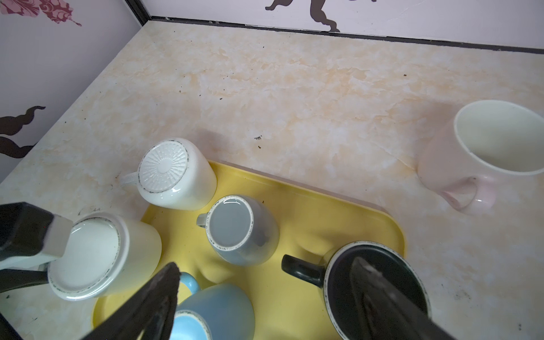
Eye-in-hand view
[request] A gripper sweeps horizontally across the image from the right edge to the left edge. Which does it pass first, the pink mug at pixel 459,165 or the upside-down black mug at pixel 339,276?
[reply] the pink mug
[request] When laying out callouts, which side of the pink mug at pixel 459,165, right or left, is farther from the gripper?
[reply] right
